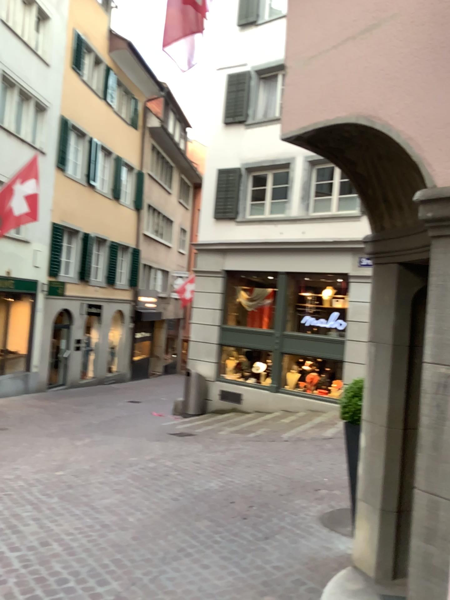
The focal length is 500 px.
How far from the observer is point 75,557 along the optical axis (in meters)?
3.52

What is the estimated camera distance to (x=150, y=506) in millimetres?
4539

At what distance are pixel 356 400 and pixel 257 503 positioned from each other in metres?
1.66

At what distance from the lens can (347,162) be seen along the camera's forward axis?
10.1ft

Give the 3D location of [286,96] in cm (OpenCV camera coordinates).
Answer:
(33, -111, 276)

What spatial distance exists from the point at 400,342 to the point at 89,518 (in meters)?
2.92

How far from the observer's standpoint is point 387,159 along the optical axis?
9.25 ft

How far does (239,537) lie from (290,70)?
3.44 m

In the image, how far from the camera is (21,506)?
4.29 meters

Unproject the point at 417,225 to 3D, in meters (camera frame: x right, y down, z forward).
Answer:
(1.08, -0.41, 2.83)

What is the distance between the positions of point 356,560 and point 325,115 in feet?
8.97

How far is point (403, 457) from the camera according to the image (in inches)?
125

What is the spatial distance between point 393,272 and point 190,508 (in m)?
2.86

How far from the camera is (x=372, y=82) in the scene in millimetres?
2350

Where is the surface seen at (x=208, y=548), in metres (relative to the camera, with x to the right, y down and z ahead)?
(-0.13, 1.90, 3.81)

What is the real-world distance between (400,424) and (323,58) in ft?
7.18

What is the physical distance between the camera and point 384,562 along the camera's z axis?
3.10m

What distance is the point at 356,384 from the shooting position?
3820 millimetres
